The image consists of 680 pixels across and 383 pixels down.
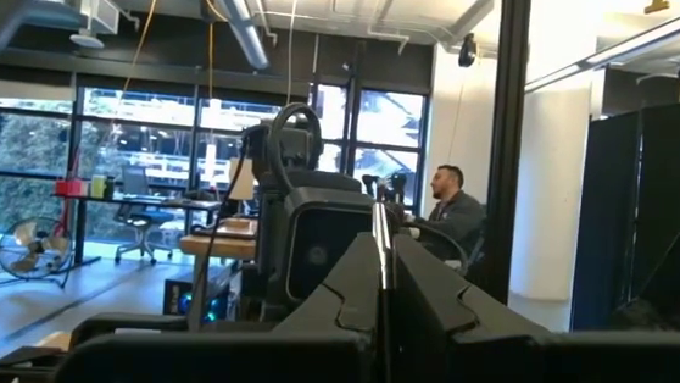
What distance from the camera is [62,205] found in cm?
401.7

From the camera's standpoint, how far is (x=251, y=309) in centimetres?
24.5

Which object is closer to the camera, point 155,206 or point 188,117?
point 155,206

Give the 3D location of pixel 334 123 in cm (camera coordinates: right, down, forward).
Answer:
(-5.8, -74.9, 437.4)

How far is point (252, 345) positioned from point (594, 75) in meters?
4.463

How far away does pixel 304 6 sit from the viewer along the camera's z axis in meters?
4.032

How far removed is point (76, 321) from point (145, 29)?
3.072 m

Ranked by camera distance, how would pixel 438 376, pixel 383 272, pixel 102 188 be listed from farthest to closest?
1. pixel 102 188
2. pixel 383 272
3. pixel 438 376

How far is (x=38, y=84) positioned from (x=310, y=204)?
5.290 metres

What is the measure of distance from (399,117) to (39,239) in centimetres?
370.2

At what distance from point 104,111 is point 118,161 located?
569 mm

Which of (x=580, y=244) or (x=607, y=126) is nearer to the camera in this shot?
(x=607, y=126)

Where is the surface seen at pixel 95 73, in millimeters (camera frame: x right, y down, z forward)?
(-2637, -1272, 4281)

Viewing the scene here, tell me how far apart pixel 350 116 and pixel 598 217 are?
2539 millimetres

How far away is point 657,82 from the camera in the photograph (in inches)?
164.77

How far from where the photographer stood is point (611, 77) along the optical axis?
4173 millimetres

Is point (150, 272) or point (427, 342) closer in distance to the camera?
point (427, 342)

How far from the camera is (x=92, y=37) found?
13.226ft

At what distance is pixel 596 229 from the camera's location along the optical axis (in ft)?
8.956

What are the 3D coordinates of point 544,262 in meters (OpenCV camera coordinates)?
(1.919, 0.669, 3.651)

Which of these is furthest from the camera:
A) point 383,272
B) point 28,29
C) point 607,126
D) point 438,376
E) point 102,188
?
point 28,29

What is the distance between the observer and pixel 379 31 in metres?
4.310

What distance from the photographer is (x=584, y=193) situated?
2914 millimetres
